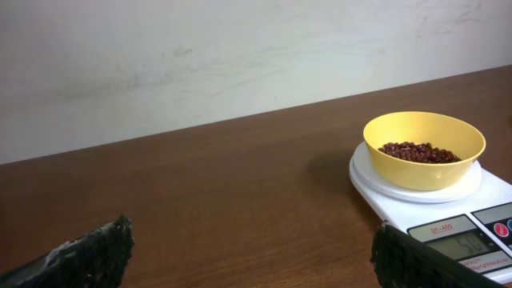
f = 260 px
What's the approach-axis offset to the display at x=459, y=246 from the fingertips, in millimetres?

107

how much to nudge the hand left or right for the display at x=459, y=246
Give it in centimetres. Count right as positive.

20

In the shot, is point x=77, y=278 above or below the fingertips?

below

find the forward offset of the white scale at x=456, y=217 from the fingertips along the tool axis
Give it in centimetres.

14

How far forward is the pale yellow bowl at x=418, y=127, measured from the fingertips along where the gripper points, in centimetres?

26

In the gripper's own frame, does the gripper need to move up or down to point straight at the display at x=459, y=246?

down

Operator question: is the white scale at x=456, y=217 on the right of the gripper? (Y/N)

Y

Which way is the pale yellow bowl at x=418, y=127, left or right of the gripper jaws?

right

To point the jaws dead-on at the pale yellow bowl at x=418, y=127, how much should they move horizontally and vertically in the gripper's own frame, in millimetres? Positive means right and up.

(227, -65)

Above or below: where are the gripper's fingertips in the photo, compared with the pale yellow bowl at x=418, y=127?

below

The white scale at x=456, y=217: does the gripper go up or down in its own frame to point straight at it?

down

